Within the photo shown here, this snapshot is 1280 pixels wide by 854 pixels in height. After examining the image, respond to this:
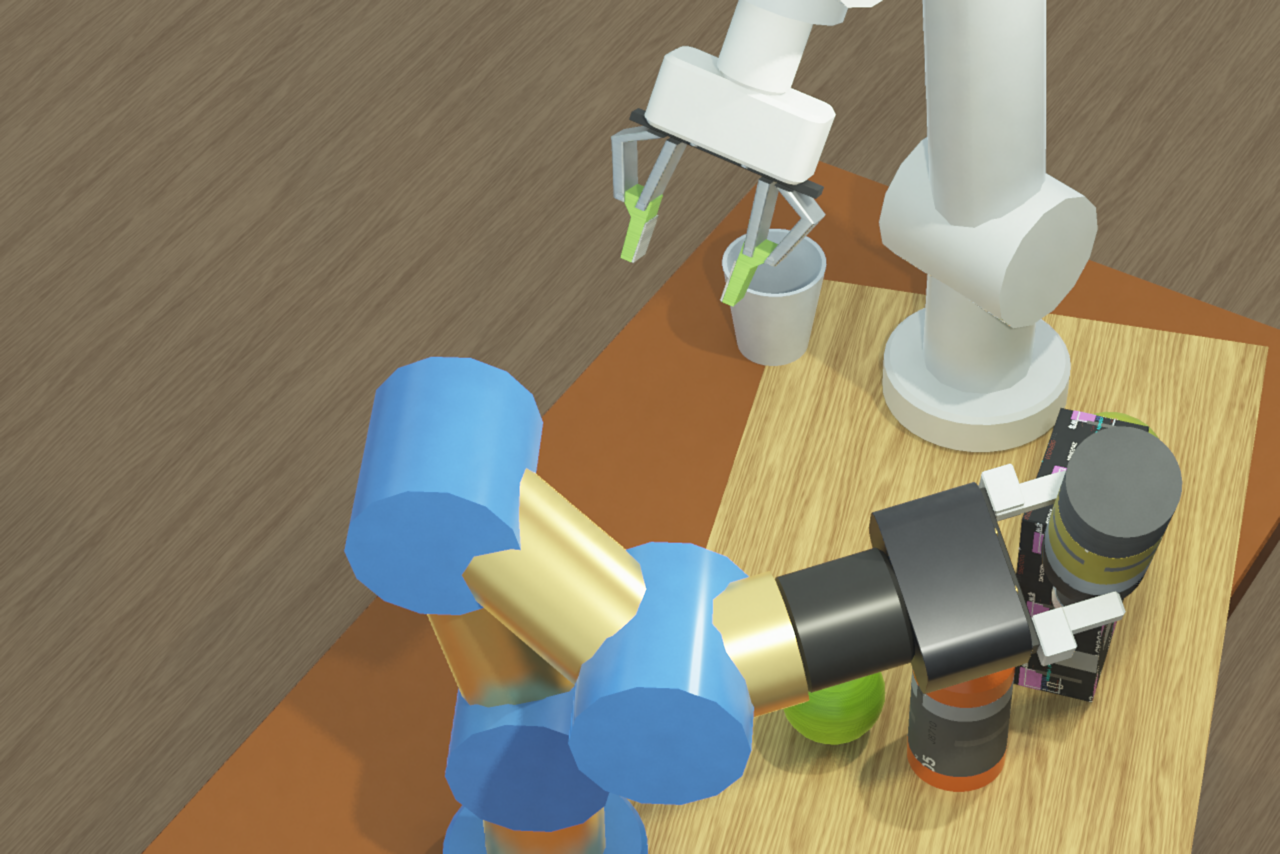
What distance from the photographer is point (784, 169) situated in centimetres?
185.0

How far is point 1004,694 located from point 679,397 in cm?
42.5

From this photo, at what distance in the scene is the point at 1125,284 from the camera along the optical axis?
234.7cm

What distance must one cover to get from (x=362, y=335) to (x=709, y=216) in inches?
18.57

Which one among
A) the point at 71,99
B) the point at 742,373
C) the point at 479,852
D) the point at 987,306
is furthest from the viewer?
the point at 71,99

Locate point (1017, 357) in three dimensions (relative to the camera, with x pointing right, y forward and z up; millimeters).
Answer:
(270, 2198, 50)

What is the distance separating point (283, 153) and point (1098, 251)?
1.044 m

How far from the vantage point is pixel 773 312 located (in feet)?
7.342

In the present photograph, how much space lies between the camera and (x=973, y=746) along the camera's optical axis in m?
1.960

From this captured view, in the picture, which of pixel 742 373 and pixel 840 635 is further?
pixel 742 373

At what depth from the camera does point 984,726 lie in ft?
6.395

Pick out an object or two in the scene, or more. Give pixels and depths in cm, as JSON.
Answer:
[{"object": "bottle", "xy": [1109, 515], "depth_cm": 158.4}]

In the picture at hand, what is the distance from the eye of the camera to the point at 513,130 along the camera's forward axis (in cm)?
397.9

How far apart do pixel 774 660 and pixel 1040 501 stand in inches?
7.03

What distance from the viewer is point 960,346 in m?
2.184

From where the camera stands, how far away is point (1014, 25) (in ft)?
6.463

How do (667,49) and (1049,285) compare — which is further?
(667,49)

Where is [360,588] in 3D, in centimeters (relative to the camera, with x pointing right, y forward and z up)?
(-30.8, 339.7, -17.8)
